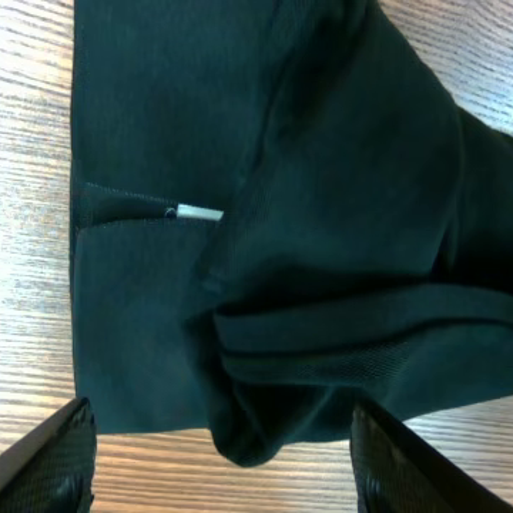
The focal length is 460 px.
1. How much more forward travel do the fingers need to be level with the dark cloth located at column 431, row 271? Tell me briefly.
Estimated 9.6 cm.
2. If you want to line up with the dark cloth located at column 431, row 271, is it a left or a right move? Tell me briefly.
My answer: right.
